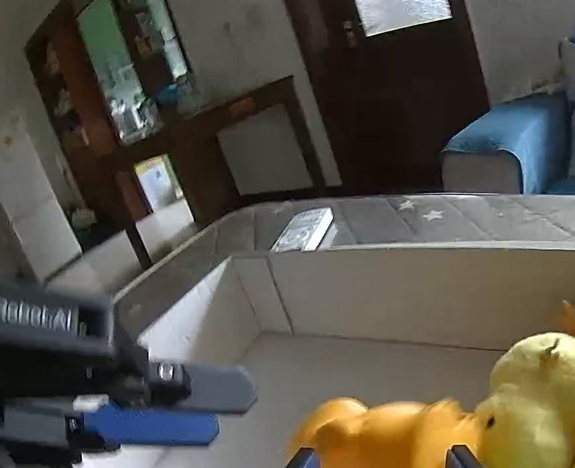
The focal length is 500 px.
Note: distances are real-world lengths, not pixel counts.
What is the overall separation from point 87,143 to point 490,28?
137.27 inches

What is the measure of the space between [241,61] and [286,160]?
2.009 ft

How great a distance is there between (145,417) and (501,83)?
193.6 cm

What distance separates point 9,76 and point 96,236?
71.67 inches

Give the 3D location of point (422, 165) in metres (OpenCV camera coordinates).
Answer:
(0.641, -0.347, 2.366)

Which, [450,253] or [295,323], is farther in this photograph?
[295,323]

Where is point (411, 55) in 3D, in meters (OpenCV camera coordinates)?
(0.535, -0.852, 2.184)

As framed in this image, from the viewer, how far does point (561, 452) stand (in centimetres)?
15.3

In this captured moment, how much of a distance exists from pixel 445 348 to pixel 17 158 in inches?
170.27

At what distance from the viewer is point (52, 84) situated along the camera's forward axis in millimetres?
4131

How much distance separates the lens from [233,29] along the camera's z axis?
2553 millimetres

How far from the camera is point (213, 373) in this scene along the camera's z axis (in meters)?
0.17

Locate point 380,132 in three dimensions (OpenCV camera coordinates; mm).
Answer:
(446, -518, 2458)

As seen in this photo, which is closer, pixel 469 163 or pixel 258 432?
pixel 258 432

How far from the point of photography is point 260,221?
66.2 cm

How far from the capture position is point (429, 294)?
27.3cm

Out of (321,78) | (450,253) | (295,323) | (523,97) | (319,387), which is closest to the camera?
(450,253)

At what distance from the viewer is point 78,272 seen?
388.4 cm

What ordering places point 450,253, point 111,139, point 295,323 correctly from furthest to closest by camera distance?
1. point 111,139
2. point 295,323
3. point 450,253

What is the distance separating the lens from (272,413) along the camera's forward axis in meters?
0.28

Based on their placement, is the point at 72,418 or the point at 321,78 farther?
the point at 321,78

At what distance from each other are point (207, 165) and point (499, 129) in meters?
2.13

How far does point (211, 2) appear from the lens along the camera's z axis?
255.8 centimetres
